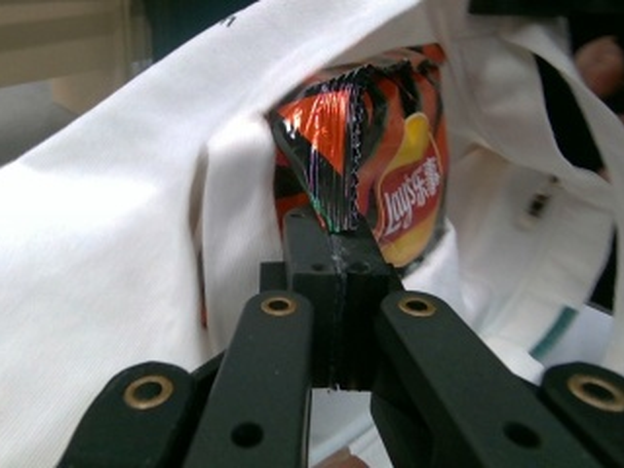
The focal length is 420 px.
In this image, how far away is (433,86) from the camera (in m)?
0.170

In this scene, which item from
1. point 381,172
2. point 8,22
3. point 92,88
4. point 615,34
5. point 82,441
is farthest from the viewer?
point 92,88

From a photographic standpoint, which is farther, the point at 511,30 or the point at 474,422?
the point at 511,30

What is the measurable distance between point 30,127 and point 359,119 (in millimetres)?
2079

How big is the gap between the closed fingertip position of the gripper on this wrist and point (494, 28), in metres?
0.142

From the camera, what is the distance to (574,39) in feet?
0.607

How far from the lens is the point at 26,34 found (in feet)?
4.219

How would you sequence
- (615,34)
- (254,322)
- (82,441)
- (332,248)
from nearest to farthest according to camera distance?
1. (82,441)
2. (254,322)
3. (332,248)
4. (615,34)

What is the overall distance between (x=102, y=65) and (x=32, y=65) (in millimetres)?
274

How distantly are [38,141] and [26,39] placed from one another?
0.504m

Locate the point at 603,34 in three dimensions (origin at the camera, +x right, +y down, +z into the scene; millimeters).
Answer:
(118, -81, 181)

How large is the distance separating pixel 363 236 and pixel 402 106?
7.0cm

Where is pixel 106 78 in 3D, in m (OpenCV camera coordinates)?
(-0.840, -0.633, 1.660)

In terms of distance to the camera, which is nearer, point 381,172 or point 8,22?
point 381,172

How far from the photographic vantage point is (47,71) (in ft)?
4.606

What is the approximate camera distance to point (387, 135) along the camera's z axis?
0.147 metres

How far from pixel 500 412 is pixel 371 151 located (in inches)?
3.83

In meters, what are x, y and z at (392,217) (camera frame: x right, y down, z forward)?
(0.029, -0.006, 0.156)

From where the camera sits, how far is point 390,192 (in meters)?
0.152

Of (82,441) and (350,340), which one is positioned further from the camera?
(350,340)

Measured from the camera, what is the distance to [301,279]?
0.086 m

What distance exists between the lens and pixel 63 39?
1396mm

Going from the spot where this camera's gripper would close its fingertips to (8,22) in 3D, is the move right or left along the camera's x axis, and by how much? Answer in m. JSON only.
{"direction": "left", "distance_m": 0.937}

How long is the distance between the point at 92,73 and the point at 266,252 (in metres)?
1.753

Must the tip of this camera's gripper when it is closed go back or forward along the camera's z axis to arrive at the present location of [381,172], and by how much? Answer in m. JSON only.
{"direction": "forward", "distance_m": 0.034}

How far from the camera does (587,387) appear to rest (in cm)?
6.3

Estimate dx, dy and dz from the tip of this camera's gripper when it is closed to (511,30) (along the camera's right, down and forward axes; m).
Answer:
(0.085, -0.090, 0.076)
